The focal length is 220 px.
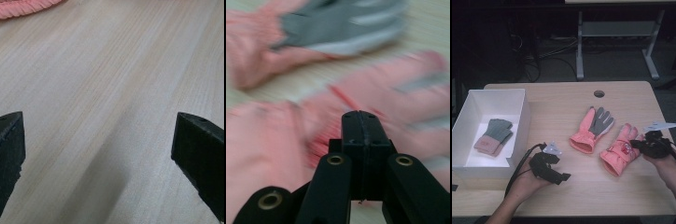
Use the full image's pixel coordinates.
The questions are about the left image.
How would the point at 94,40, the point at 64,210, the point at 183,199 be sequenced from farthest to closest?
the point at 94,40 > the point at 183,199 > the point at 64,210

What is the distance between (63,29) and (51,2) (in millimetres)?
20

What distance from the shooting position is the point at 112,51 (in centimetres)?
15.9

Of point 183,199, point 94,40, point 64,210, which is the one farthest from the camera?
point 94,40

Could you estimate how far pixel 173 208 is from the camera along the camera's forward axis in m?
0.130

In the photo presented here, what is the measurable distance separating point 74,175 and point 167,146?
0.198 feet

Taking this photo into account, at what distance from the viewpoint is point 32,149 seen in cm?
12.0

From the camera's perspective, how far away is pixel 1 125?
7.7cm

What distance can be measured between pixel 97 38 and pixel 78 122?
6.6 cm

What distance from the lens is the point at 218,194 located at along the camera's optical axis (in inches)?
3.01

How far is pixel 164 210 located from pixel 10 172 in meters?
0.089

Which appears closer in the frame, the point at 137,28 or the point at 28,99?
the point at 28,99

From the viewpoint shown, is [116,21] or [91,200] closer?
[91,200]

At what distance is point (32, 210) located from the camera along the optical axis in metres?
0.109

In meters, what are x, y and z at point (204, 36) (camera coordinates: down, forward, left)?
(-0.060, 0.188, -0.073)

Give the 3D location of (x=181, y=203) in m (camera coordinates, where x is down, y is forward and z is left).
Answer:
(0.052, 0.133, -0.039)

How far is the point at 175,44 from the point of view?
177 millimetres

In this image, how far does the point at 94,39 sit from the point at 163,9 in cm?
6.9

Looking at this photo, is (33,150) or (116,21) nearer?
(33,150)

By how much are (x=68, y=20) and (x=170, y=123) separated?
0.101 metres

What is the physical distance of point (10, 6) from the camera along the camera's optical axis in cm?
13.8

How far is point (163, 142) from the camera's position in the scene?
14.4 centimetres

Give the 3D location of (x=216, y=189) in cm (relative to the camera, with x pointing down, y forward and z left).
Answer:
(2.5, 7.8, -3.3)
